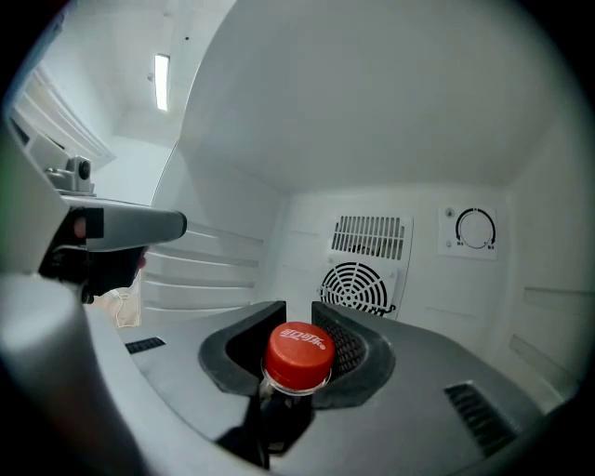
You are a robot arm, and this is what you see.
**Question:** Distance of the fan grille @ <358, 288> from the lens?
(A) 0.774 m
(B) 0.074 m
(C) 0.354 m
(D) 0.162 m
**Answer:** (D) 0.162 m

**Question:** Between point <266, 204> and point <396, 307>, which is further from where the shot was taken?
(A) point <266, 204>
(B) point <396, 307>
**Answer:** (A) point <266, 204>

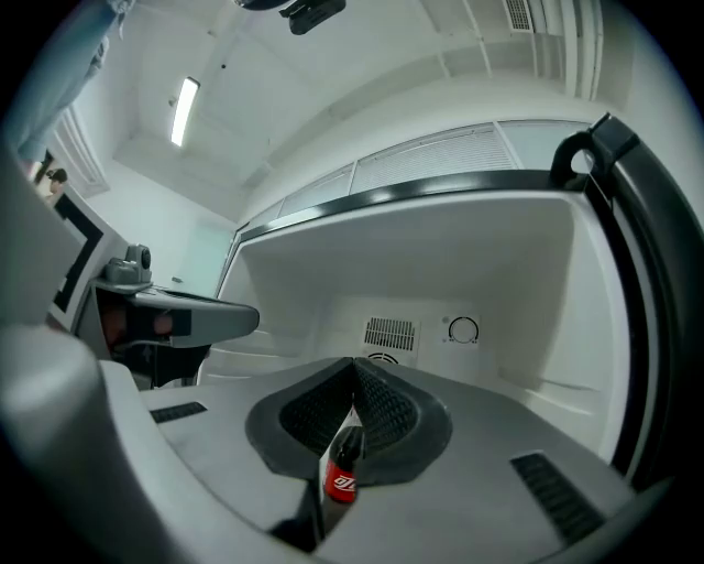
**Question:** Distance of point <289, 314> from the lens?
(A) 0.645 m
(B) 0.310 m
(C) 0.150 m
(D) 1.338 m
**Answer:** (B) 0.310 m

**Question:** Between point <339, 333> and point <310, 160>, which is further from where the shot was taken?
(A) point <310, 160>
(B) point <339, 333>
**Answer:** (A) point <310, 160>

